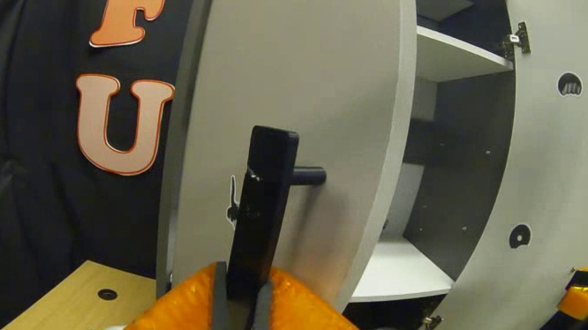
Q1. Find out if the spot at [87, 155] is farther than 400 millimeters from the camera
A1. yep

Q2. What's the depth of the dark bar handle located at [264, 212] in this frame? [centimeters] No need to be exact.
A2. 11 centimeters

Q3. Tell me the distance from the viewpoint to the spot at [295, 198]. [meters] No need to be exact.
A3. 0.14 meters

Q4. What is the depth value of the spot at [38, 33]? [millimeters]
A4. 456 millimeters

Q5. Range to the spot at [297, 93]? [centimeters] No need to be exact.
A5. 14 centimeters

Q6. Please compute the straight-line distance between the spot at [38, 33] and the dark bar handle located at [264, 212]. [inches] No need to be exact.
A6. 34 inches

